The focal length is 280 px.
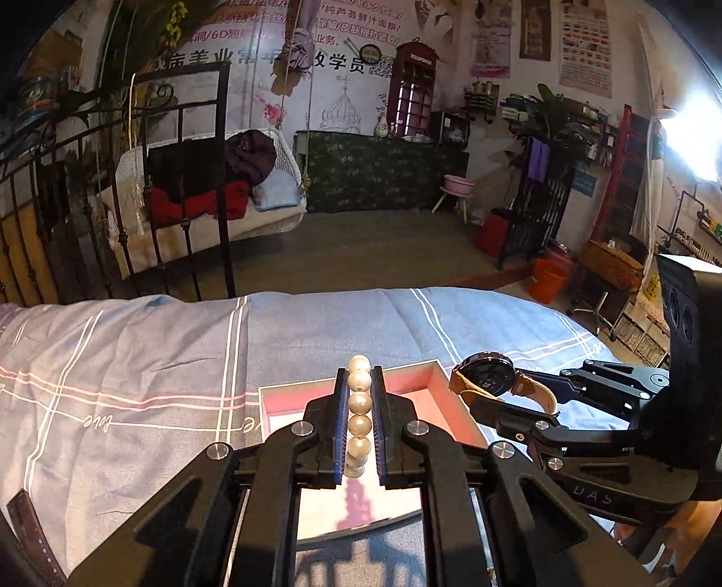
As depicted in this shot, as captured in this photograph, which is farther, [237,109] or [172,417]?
[237,109]

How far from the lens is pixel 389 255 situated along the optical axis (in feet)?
5.97

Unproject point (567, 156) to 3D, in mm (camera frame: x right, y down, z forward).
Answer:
(1785, -1271, 1632)

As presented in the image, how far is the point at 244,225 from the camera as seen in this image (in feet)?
4.08

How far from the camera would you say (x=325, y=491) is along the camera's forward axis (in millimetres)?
215

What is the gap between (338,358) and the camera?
36.1 centimetres

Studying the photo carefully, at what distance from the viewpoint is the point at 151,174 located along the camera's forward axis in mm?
1081

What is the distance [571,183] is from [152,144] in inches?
131.15

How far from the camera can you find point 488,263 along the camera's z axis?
6.214 ft

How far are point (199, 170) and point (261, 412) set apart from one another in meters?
1.48

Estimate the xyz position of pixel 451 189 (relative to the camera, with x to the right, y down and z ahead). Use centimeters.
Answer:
(93.7, -117.9, 257.7)

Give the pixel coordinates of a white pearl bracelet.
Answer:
(359,418)

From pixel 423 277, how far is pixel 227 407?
1.47 metres

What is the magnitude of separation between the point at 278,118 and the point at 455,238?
1.95 m

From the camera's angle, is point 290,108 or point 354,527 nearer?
point 354,527

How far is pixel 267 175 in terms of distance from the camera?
1420 millimetres

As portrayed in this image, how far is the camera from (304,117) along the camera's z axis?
2.15 m

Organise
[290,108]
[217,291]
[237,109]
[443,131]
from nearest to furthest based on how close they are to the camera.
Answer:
[217,291]
[237,109]
[290,108]
[443,131]

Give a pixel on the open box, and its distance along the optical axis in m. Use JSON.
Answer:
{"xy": [456, 418], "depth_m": 0.268}
